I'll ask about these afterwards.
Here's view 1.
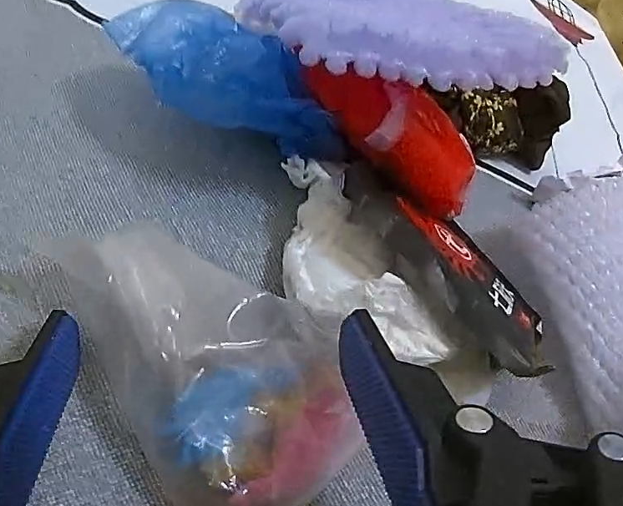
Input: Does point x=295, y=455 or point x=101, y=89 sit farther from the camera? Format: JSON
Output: {"answer": "point x=101, y=89"}
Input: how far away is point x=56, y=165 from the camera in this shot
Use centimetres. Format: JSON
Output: {"answer_cm": 15.0}
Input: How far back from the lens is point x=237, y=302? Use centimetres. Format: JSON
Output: {"answer_cm": 12.5}
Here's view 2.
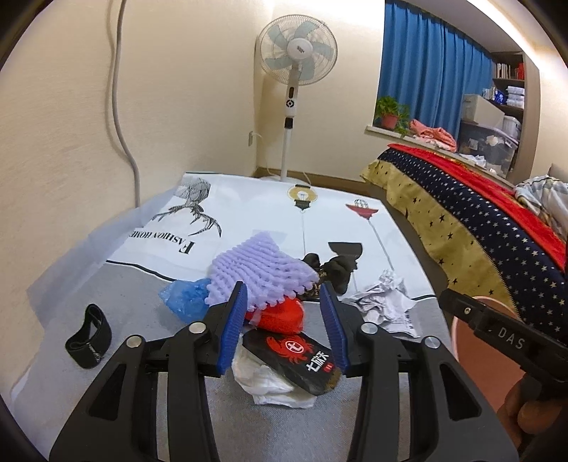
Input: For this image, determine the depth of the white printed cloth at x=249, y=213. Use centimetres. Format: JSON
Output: {"answer_cm": 40.1}
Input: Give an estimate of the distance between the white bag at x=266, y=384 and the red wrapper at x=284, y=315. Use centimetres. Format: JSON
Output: {"answer_cm": 6.6}
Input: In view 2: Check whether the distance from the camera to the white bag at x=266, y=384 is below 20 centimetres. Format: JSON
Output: {"answer": true}
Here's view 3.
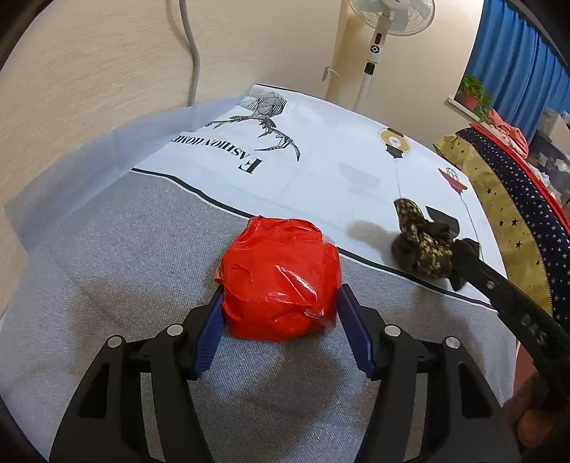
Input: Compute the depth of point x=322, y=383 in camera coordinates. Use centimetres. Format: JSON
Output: {"answer_cm": 10.3}
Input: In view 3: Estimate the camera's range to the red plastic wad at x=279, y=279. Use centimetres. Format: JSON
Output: {"answer_cm": 10.3}
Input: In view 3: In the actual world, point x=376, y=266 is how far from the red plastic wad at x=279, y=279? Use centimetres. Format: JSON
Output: {"answer_cm": 9.7}
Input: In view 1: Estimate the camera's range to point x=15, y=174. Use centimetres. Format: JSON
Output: {"answer_cm": 14.1}
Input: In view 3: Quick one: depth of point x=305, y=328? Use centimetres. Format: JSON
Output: {"answer_cm": 10.3}
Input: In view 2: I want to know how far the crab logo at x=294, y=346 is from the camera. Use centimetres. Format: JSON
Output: {"answer_cm": 17.2}
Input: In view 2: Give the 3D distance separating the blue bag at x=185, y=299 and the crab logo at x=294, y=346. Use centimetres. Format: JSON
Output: {"answer_cm": 10.4}
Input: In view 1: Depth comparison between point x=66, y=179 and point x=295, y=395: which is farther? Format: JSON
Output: {"answer": "point x=66, y=179"}
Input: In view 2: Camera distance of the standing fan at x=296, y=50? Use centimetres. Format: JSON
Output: {"answer_cm": 81.3}
